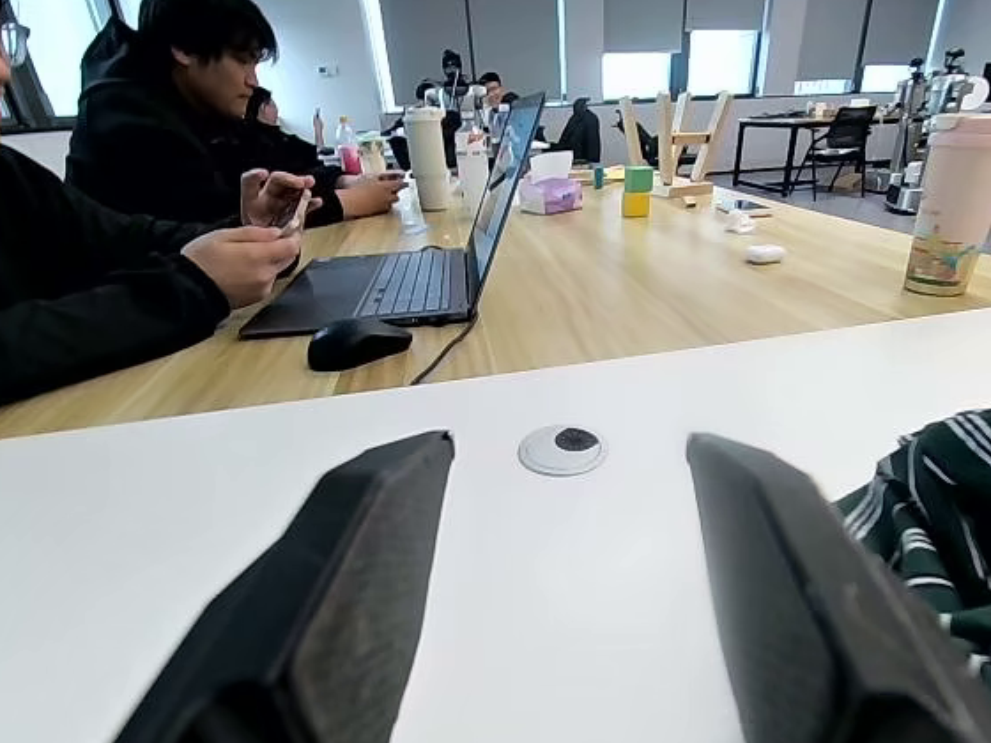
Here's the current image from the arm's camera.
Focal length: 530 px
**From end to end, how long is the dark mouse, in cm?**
7.7 centimeters.

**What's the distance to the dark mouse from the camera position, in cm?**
46.0 centimeters.

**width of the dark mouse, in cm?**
4.0 centimeters.

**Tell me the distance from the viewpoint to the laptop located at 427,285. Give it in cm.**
63.2 centimeters.

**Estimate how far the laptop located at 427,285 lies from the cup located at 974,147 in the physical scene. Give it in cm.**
58.1 centimeters.

